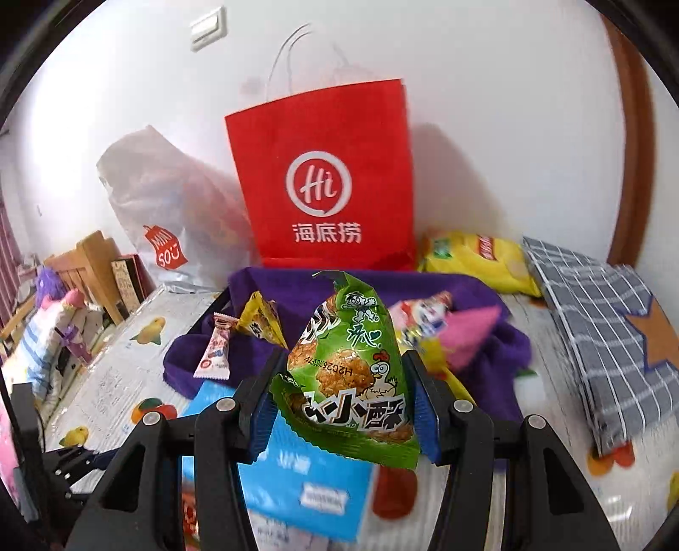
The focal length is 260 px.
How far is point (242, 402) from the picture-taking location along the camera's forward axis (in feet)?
0.252

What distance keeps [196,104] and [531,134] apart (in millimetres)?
608

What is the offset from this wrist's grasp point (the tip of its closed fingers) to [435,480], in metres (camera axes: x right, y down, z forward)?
(0.069, 0.112, 0.024)

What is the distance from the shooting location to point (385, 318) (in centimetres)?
10.2

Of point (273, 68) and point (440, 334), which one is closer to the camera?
point (440, 334)

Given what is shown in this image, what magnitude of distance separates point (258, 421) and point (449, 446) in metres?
0.059

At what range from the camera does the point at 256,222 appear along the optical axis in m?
0.350

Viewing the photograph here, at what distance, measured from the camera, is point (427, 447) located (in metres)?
0.070

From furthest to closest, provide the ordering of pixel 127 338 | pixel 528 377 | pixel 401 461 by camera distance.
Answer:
pixel 127 338 > pixel 528 377 > pixel 401 461

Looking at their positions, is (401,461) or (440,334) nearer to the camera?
(401,461)

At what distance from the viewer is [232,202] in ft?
1.289

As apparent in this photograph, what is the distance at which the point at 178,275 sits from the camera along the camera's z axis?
39.3 centimetres

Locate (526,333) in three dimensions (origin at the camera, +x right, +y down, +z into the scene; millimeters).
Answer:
(217, 54, 255)

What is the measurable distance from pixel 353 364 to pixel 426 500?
15.2 cm

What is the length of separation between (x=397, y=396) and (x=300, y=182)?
279mm

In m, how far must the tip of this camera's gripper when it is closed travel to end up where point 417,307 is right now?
0.137

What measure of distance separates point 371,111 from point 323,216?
0.469ft

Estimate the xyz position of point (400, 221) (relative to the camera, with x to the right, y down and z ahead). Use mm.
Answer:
(66, -79, 295)

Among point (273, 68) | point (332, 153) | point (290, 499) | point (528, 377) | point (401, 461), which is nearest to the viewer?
point (401, 461)

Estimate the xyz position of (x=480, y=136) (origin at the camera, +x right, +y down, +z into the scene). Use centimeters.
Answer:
(21.0, -23.6, 31.5)

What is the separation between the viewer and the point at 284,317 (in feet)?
1.104

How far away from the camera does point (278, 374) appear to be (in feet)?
0.315

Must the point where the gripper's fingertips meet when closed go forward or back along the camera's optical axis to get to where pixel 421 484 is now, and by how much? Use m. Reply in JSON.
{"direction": "forward", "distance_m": 0.024}

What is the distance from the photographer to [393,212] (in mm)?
291

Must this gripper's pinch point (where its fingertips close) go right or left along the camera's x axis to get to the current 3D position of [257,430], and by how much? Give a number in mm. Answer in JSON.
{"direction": "left", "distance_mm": 28}

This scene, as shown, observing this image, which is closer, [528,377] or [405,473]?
[405,473]

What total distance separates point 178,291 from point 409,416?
19.04 inches
